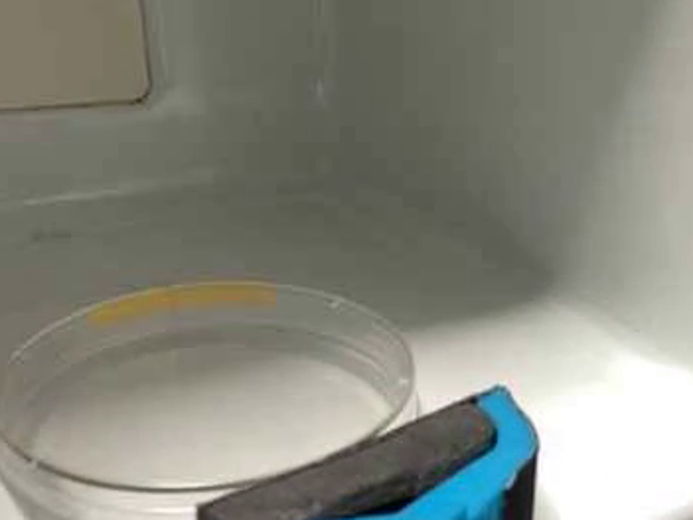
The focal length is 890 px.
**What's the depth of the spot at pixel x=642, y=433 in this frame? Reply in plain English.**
Judging by eye, the spot at pixel x=642, y=433 is 22.2 centimetres from the camera.

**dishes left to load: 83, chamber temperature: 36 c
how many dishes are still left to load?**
there are 83 dishes left to load.

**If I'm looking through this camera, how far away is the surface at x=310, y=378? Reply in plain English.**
The range from the camera to the surface at x=310, y=378 is 23.9 centimetres.

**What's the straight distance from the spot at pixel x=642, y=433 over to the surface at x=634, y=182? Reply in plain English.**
The straight-line distance between the spot at pixel x=642, y=433 and the surface at x=634, y=182 is 7.8 centimetres.

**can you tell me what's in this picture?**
a clear round dish with a yellow-orange strip on its rim sits inside a pale, box-like space, with a blue and dark grey gripper part in front of it.

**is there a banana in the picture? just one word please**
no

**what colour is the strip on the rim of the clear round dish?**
the strip is a yellow-orange colour.

